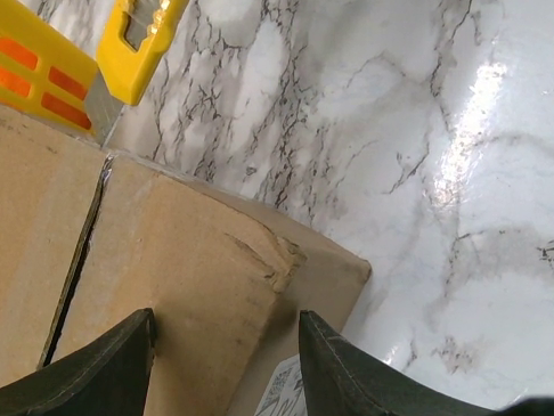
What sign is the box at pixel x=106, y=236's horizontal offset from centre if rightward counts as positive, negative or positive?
negative
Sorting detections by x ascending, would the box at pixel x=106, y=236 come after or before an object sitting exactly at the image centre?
before
